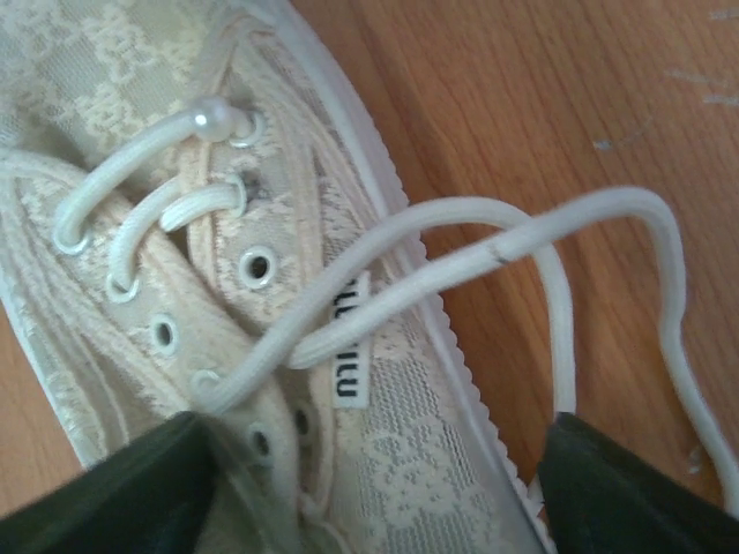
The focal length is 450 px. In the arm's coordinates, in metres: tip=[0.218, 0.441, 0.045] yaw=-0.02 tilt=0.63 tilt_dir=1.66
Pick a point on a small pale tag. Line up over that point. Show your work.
Small pale tag: at (352, 360)
Spot straight below the gripper: (375, 436)
Offset right in the picture ≈ -0.002 m
Offset up in the picture ≈ 0.015 m
Picture right, in the arm's axes = (cos(yaw), sin(yaw)) = (cos(-0.02), sin(-0.02)) = (1.000, -0.020)
Picture up, in the arm's axes = (-sin(yaw), cos(yaw)) = (0.020, 1.000)
Move = offset right × picture right + offset up × picture up = -0.002 × (1.000, -0.020) + 0.015 × (0.020, 1.000) = (-0.002, 0.015) m
Goal = tip + move = (0.218, 0.441) + (-0.002, 0.015) = (0.216, 0.456) m
Length of the move = √((-0.002)² + 0.015²) = 0.015 m
Already lined up (within 0.02 m)? 0.015 < 0.02, so yes
